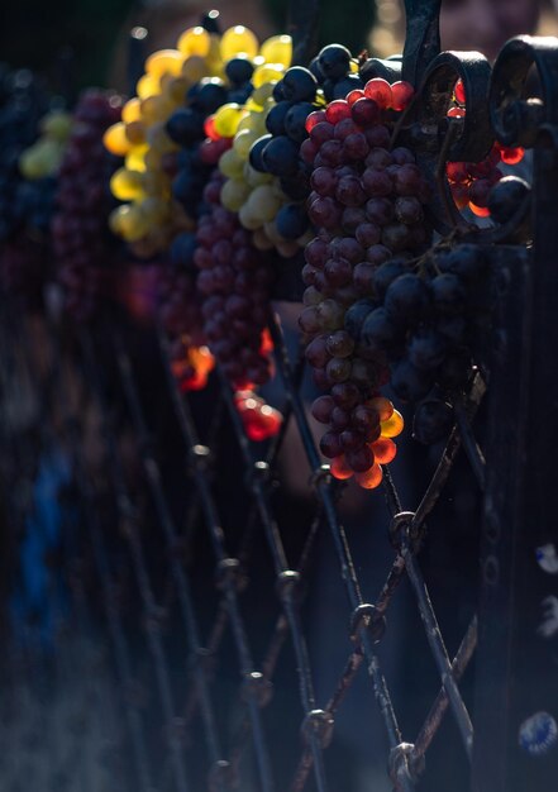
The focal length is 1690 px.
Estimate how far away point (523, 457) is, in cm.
88.4
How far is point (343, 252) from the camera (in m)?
0.946
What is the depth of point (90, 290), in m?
1.435
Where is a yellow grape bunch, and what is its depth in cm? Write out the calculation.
Pixel: (153, 137)
Opposite edges: (120, 235), (229, 28)
Apparent size = sqrt((229 - 120)^2 + (235 - 28)^2) = 234 px
True size ≈ 17.2 cm
Distance from the camera = focal length * true size / apparent size = 1690 * 17.2 / 234 = 124.2 cm
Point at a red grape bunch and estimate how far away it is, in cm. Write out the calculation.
Pixel: (356, 268)
Opposite edges: (344, 477), (367, 82)
Apparent size = sqrt((367 - 344)^2 + (477 - 82)^2) = 396 px
True size ≈ 22.3 cm
Distance from the camera = focal length * true size / apparent size = 1690 * 22.3 / 396 = 95.2 cm
